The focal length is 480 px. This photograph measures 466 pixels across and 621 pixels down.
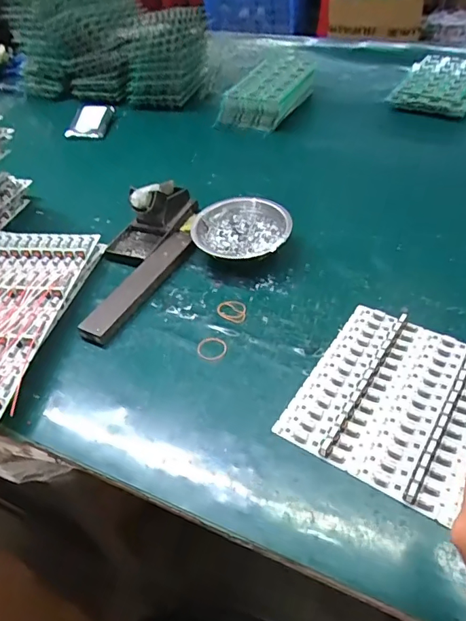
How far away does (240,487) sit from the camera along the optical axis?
405mm

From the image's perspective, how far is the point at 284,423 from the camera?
44.4 centimetres

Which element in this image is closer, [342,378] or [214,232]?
[342,378]

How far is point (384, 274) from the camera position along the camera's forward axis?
57.9cm

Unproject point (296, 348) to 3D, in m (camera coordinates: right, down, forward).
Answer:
(0.068, 0.041, 0.509)

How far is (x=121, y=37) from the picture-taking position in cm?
98.5

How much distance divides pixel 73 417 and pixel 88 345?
0.302 ft

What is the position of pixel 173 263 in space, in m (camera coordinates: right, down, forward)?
(-0.079, -0.063, 0.634)

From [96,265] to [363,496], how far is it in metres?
0.440

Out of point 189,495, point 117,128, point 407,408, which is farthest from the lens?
point 117,128

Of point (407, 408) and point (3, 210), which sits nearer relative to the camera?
point (407, 408)

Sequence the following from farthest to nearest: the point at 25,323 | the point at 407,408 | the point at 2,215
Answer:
the point at 2,215 > the point at 25,323 > the point at 407,408

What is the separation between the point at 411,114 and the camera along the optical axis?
811 mm

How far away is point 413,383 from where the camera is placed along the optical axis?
0.466m

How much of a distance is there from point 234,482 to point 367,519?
0.111m

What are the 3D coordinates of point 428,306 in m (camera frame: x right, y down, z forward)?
(0.220, -0.005, 0.538)

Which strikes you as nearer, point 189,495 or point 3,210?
point 189,495

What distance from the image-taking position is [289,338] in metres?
0.525

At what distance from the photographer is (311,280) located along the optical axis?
0.585 metres

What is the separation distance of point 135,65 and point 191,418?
827 mm

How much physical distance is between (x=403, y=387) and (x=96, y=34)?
937 mm

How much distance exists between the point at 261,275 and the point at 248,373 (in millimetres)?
155

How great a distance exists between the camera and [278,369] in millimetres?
494
